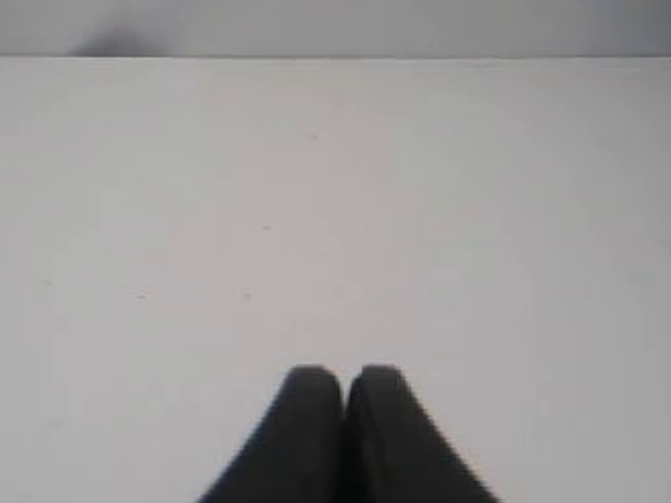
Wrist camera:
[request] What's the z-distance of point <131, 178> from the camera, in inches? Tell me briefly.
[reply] Looking through the camera, point <131, 178> is about 22.7 in away.
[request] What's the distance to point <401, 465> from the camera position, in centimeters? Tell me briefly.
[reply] Relative to the camera, point <401, 465> sits at a depth of 9.2 cm.
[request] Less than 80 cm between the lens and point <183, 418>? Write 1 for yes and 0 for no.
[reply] 1
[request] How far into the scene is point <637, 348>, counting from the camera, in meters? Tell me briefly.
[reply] In camera coordinates, point <637, 348> has a depth of 0.450 m.
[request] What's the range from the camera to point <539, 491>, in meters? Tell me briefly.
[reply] Along the camera's viewing axis, point <539, 491> is 0.377 m out.
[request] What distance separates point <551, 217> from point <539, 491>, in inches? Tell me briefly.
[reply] Point <539, 491> lies at a distance from point <551, 217> of about 8.1 in.
